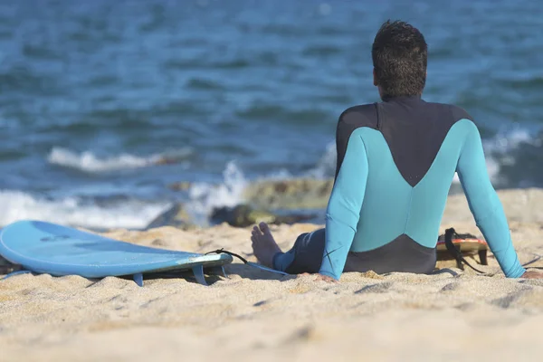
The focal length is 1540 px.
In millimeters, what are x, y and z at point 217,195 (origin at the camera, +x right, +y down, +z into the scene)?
(-594, 155, 16969)

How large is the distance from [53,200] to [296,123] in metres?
7.40

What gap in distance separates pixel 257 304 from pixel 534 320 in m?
1.52

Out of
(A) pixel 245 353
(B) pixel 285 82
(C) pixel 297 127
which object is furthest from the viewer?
(B) pixel 285 82

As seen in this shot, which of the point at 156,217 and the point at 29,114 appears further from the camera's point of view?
the point at 29,114

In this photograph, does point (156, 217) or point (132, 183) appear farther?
point (132, 183)

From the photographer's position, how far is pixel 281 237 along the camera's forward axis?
1145 cm

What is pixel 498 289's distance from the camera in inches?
245

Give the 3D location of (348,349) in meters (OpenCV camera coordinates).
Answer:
(0.21, 0.46, 4.22)

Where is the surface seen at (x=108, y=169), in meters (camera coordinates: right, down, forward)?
(-2.16, -0.15, 20.30)

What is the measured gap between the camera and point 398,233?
7.14 m

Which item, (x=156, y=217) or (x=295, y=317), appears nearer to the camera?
(x=295, y=317)

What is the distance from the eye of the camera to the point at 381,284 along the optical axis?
620 centimetres

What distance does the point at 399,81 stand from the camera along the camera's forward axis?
6824 millimetres

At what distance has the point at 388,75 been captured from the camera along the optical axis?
6824mm

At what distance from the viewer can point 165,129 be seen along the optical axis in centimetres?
2369

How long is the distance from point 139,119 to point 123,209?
810 centimetres

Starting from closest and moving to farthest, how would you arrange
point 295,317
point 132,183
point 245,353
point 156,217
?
1. point 245,353
2. point 295,317
3. point 156,217
4. point 132,183

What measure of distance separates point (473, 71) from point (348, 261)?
881 inches

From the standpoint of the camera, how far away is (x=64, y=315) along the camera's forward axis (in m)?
5.86

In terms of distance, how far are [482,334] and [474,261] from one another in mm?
4852

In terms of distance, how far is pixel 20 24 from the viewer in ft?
145

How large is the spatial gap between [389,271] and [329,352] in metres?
3.21
